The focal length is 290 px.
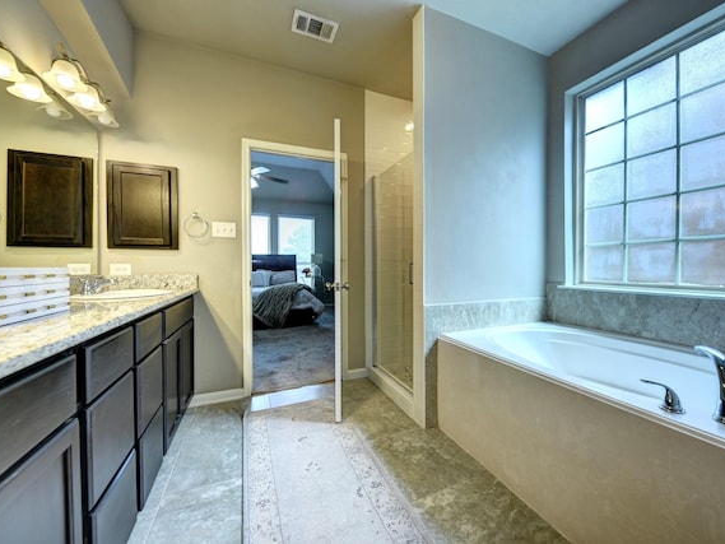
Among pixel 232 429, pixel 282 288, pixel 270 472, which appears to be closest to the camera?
pixel 270 472

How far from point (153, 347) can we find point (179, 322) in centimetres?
45

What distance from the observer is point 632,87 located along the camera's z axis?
6.17ft

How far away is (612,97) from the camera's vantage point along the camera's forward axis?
6.57 feet

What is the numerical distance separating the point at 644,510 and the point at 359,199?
2.45 meters

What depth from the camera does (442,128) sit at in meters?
1.84

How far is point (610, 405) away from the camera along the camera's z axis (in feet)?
3.16

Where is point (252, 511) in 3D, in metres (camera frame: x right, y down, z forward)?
(-0.46, 1.01, 1.26)

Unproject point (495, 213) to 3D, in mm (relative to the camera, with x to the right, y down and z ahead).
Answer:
(939, -412, 2022)

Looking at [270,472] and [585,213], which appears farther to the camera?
[585,213]

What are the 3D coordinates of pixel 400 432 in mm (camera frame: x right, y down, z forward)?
(244, 997, 1810)

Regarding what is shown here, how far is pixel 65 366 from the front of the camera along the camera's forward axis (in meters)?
0.76

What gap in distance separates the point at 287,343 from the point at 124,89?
9.43 feet

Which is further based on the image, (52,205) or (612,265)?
(612,265)

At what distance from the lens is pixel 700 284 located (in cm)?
159

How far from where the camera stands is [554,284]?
85.8 inches

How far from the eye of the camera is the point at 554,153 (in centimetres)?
218

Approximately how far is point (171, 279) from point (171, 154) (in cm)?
89

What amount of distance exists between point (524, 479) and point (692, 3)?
2572 mm

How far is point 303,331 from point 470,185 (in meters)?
3.30

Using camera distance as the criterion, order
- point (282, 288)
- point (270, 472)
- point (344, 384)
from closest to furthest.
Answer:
1. point (270, 472)
2. point (344, 384)
3. point (282, 288)

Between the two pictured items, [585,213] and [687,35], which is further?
[585,213]

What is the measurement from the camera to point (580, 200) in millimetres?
2146
